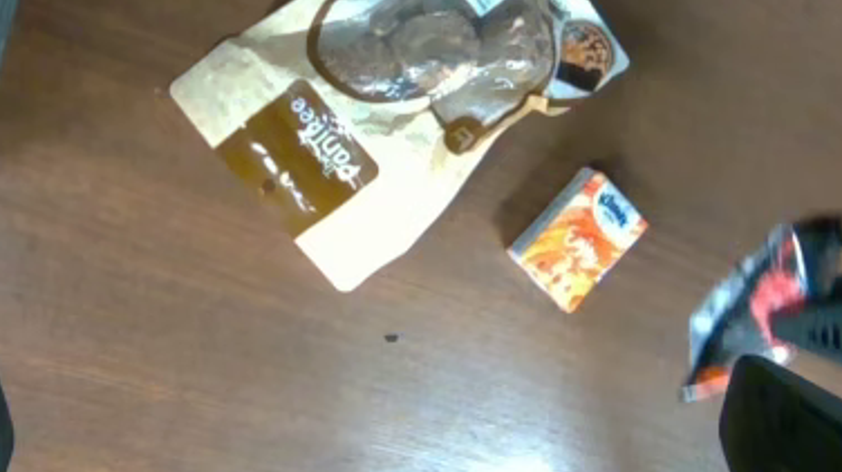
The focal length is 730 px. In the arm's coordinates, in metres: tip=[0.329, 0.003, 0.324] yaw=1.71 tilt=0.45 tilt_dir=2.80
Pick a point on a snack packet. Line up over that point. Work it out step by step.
Snack packet: pixel (352, 106)
Going straight down, the gripper lands at: (249, 169)
Offset right in the image ~ 0.057 m
Offset up in the image ~ 0.036 m
Image right, in the arm's axes = (cos(yaw), sin(yaw)) = (cos(1.71), sin(1.71)) = (-0.139, 0.990)
Image up, in the arm's axes = (-sin(yaw), cos(yaw)) = (-0.990, -0.139)
Move = offset right * image right + offset up * image up = 0.057 * (-0.139, 0.990) + 0.036 * (-0.990, -0.139) = (-0.044, 0.051) m
New position = tip + move = (0.329, 0.003) + (-0.044, 0.051) = (0.285, 0.054) m
Length of the move = sqrt((-0.044)**2 + 0.051**2) = 0.067 m
Lined up before the move (within 0.02 m)? 0.067 >= 0.02, so no
